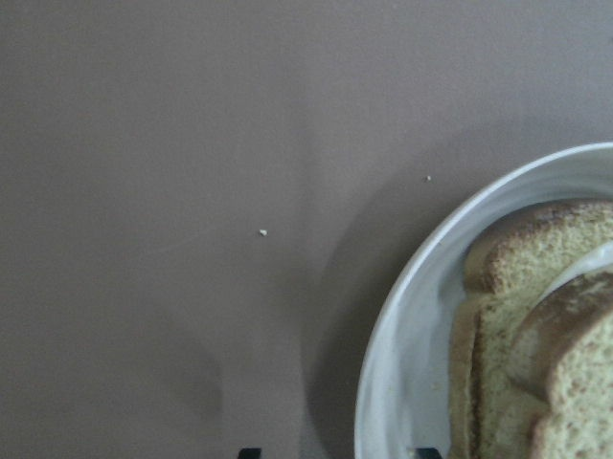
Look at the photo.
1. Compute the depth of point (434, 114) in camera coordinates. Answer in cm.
Around 17.1 centimeters.
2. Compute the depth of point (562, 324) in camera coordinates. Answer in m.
That's 0.131 meters.
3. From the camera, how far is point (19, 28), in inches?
It's roughly 5.5 inches from the lens.
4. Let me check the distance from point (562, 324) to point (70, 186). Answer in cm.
Around 16.0 centimeters.
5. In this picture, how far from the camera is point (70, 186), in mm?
That's 147 millimeters.
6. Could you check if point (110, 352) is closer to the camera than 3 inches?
no
